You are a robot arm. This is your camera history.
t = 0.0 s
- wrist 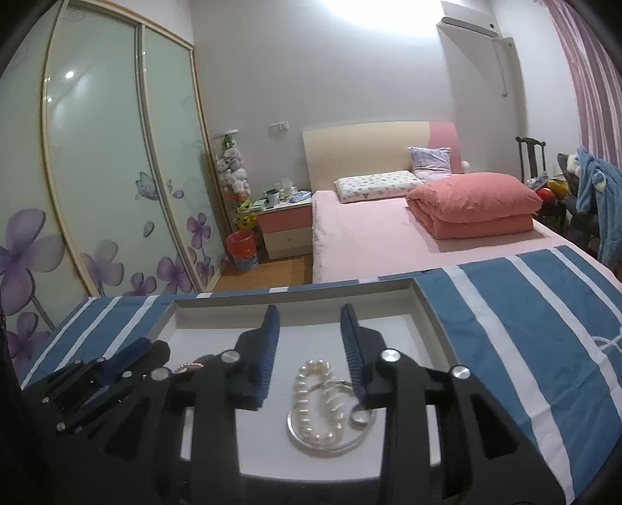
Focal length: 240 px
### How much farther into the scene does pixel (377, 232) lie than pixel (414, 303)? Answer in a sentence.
Pixel (377, 232) sits deeper in the scene than pixel (414, 303), by 0.93 m.

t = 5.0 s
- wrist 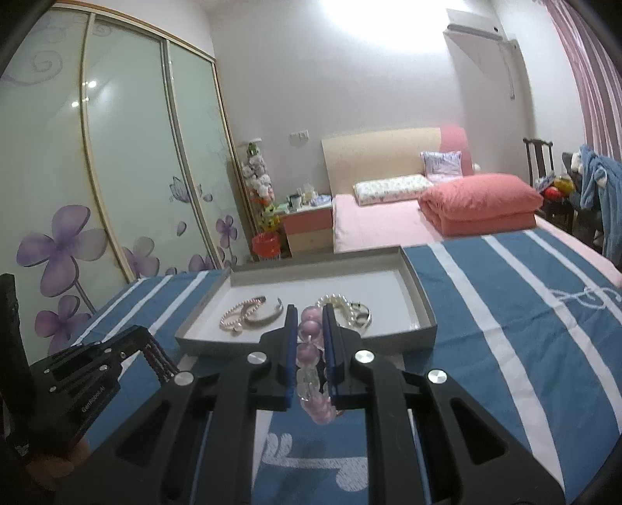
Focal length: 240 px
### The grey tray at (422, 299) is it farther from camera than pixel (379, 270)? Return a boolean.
false

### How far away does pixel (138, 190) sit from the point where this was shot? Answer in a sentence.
From the viewpoint of this photo, pixel (138, 190) is 1.03 m away.

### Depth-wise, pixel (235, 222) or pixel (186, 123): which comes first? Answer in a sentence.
Between pixel (186, 123) and pixel (235, 222), the nearer to the camera turns out to be pixel (186, 123).

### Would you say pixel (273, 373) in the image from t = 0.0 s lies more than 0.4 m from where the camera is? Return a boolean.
false

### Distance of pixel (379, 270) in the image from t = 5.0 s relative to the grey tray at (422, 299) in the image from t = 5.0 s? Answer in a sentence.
The segment joining the grey tray at (422, 299) in the image from t = 5.0 s and pixel (379, 270) in the image from t = 5.0 s has a length of 0.13 m.

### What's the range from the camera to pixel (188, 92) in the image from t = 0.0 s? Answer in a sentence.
Pixel (188, 92) in the image from t = 0.0 s lies at roughly 1.55 m from the camera.

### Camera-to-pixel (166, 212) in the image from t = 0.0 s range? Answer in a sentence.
The depth of pixel (166, 212) in the image from t = 0.0 s is 1.36 m.

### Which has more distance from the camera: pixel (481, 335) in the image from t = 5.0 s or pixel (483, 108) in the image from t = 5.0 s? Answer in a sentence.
Of pixel (483, 108) in the image from t = 5.0 s and pixel (481, 335) in the image from t = 5.0 s, the one farther from the camera is pixel (483, 108) in the image from t = 5.0 s.

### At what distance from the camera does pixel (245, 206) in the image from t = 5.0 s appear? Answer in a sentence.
The scene depth at pixel (245, 206) in the image from t = 5.0 s is 2.36 m.

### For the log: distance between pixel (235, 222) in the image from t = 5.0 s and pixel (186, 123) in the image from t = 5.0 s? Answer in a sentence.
The 3D distance between pixel (235, 222) in the image from t = 5.0 s and pixel (186, 123) in the image from t = 5.0 s comes to 1.01 m.

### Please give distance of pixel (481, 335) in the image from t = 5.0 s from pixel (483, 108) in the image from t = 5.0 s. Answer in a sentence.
Taking depth into account, pixel (481, 335) in the image from t = 5.0 s and pixel (483, 108) in the image from t = 5.0 s are 2.75 m apart.

